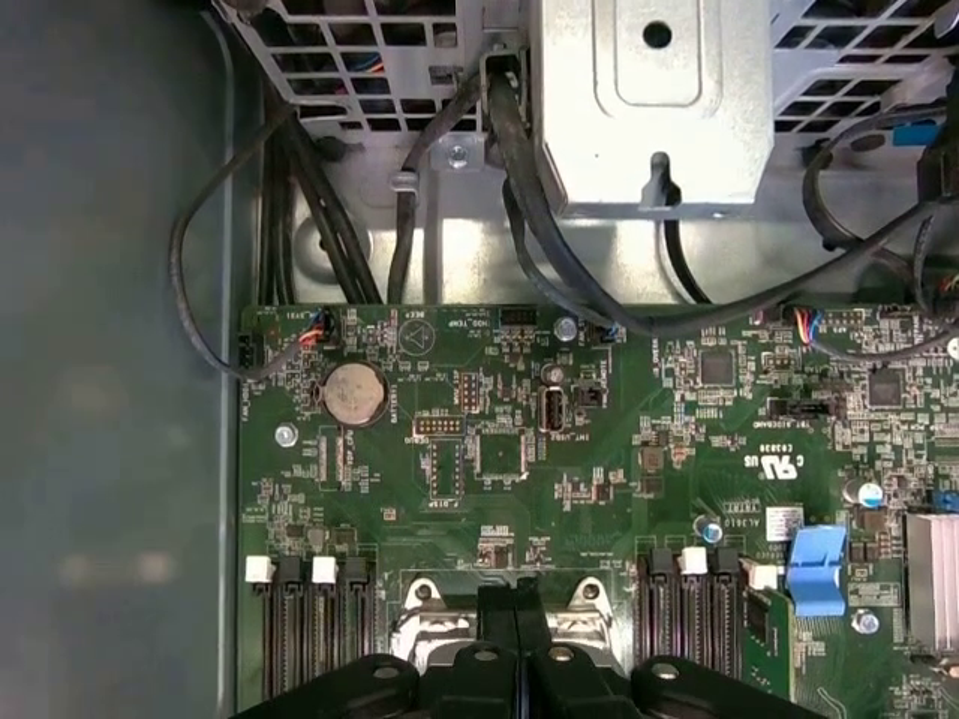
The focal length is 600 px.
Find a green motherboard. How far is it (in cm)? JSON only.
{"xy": [465, 448], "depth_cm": 20.0}
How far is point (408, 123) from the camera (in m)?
0.204
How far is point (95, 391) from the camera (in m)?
0.129
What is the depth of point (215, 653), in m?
0.186
